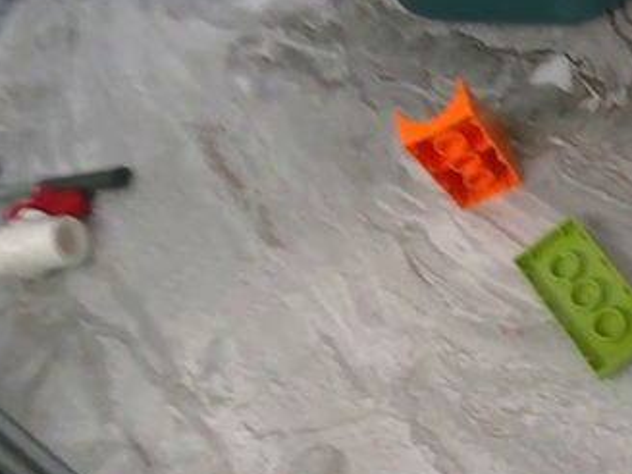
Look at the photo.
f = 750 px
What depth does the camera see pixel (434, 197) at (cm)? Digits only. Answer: 37
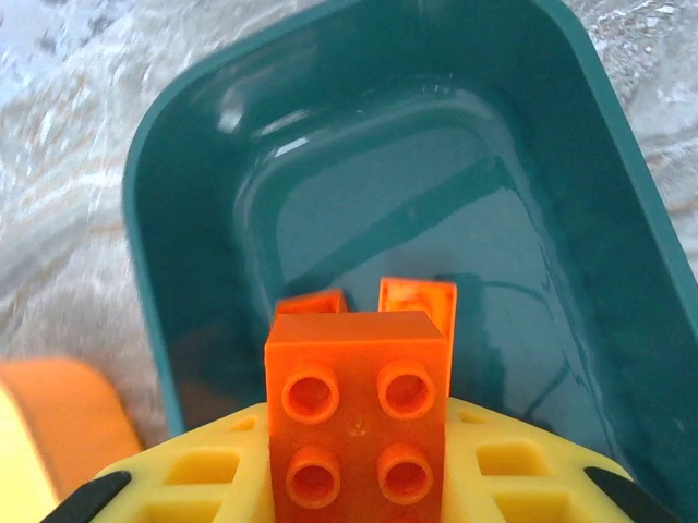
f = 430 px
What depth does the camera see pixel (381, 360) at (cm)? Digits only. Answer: 7
